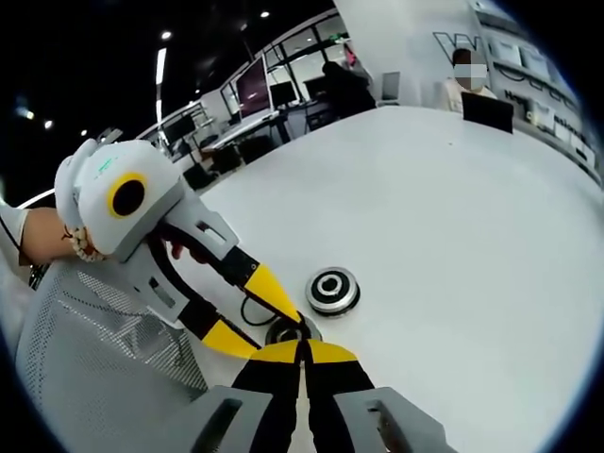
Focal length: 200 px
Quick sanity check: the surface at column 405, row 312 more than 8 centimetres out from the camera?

yes

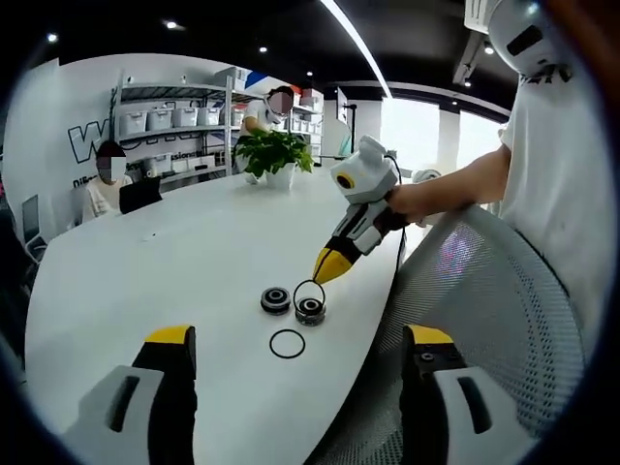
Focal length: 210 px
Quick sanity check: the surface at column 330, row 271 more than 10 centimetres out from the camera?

yes

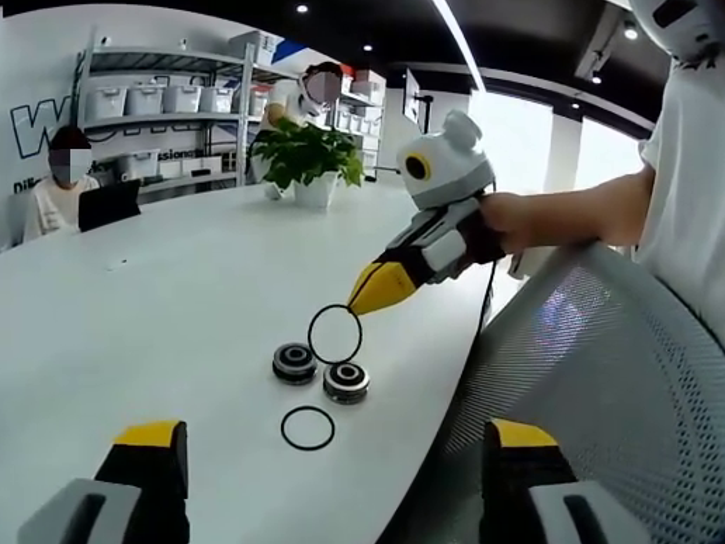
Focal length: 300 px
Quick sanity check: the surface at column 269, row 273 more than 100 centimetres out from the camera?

no

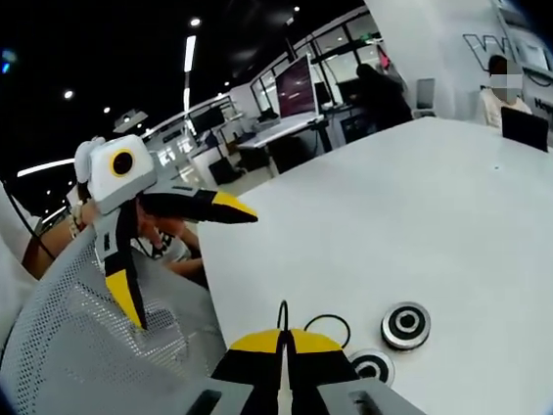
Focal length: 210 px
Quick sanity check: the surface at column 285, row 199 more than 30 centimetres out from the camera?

yes

